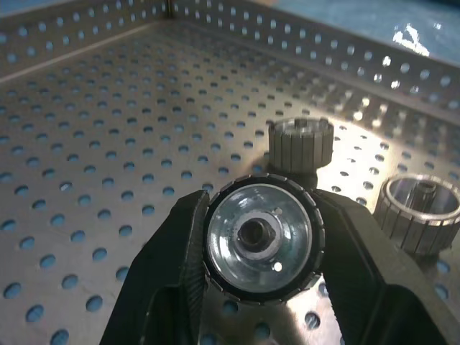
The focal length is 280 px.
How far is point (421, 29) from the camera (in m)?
0.43
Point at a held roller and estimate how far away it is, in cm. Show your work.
Pixel: (260, 241)
Edges: (264, 175), (264, 302)
Size in the image = 302 − 175 = 127 px
Physical size ≈ 4.1 cm
Depth = focal length × physical size / size in the image = 280 × 4.1 / 127 = 9.0 cm
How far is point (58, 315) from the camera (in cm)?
11.3
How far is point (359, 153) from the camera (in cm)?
20.0
